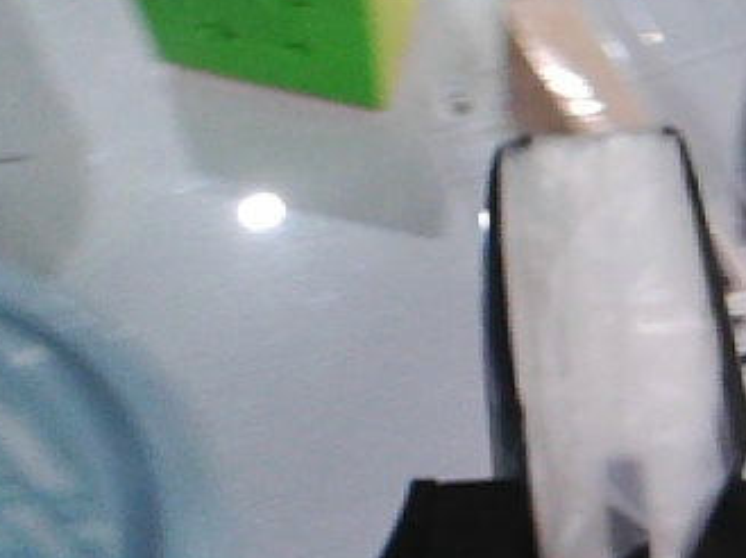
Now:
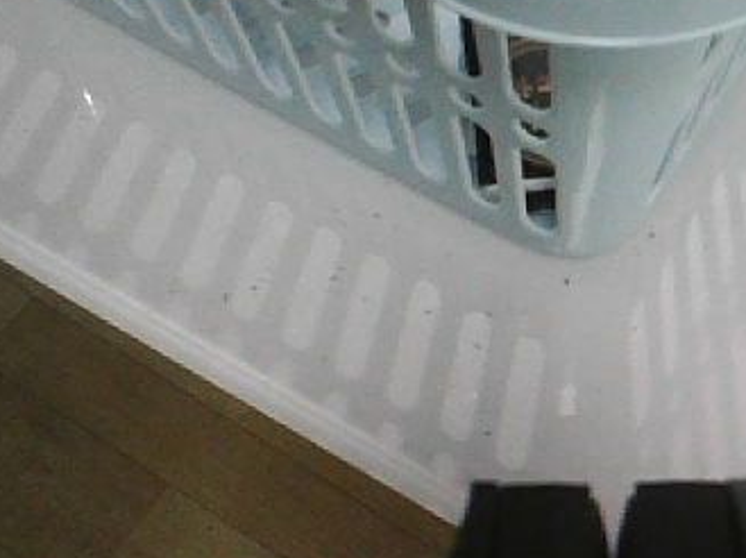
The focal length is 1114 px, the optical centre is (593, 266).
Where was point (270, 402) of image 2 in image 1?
out of view
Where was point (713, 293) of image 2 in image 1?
out of view
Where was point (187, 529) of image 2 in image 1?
out of view
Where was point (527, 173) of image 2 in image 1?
out of view
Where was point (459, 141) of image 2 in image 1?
out of view
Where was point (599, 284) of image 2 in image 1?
out of view
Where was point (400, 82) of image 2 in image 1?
out of view
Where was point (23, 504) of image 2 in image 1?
out of view
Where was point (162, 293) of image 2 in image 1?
out of view
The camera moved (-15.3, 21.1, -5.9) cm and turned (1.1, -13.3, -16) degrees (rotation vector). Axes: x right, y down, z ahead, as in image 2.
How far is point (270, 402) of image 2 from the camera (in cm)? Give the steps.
Match in image 1: out of view, so can't triangulate
Depth by eye ~ 34.6 cm
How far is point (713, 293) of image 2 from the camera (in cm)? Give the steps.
Match in image 1: out of view, so can't triangulate
Depth by eye ~ 37.0 cm
